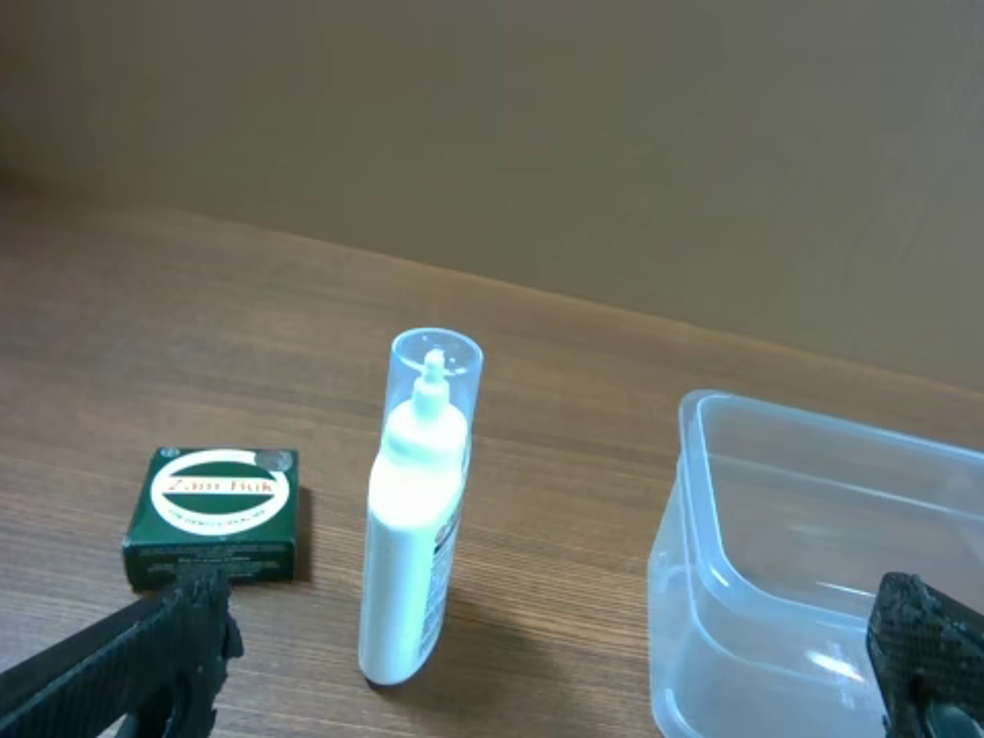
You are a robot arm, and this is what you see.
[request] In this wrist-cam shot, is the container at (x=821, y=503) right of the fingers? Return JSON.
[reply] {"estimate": true}
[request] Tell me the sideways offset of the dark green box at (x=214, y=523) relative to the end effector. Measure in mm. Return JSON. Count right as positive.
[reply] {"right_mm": -141}
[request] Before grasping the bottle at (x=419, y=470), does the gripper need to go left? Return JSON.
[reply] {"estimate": true}
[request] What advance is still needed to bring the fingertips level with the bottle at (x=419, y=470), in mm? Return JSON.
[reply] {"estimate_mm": 105}
